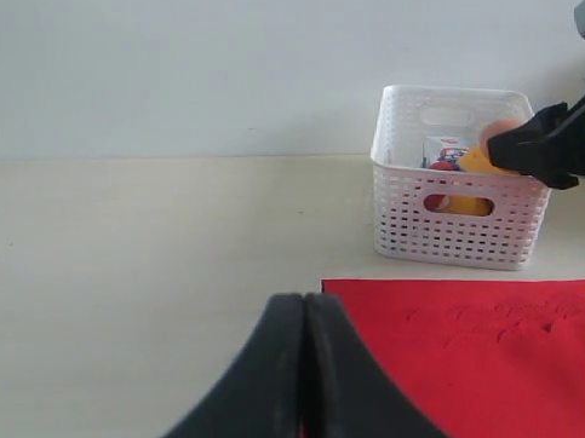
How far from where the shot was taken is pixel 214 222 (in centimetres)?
56.9

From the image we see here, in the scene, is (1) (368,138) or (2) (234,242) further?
(1) (368,138)

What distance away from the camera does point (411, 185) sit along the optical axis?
468mm

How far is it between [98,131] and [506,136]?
1.494 ft

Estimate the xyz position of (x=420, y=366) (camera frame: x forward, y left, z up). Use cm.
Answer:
(39.1, -8.3, -9.4)

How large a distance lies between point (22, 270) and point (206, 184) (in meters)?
0.20

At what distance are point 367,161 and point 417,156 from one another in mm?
60

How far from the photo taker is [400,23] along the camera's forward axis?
621mm

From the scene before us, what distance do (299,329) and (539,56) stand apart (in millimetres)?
632

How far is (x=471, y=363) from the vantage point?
0.39 metres

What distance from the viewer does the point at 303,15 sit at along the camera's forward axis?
0.61 m

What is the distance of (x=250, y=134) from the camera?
68.0 centimetres

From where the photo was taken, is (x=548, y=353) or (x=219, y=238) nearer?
(x=548, y=353)

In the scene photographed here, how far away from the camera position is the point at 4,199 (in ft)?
2.02

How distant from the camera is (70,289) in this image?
0.48m

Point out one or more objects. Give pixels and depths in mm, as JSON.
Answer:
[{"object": "tabletop", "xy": [99, 280], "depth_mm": 492}]

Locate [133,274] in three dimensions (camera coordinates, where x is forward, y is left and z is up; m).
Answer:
(0.498, 0.130, -0.045)

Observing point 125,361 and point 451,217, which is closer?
point 125,361
